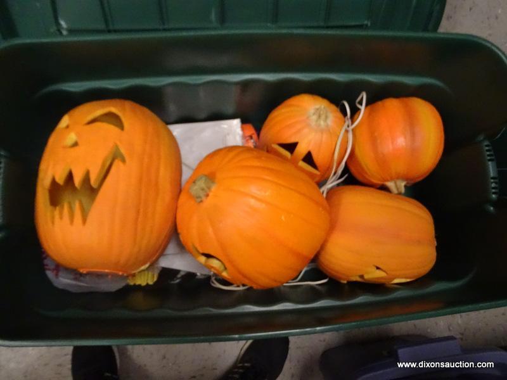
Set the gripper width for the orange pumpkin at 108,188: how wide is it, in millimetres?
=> 241 mm
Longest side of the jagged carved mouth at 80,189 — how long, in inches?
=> 6 in
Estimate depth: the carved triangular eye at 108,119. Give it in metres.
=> 1.00 m
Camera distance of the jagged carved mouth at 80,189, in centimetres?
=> 96 cm
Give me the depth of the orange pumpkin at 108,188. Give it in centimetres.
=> 94 cm
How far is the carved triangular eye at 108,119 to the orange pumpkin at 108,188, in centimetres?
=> 14 cm
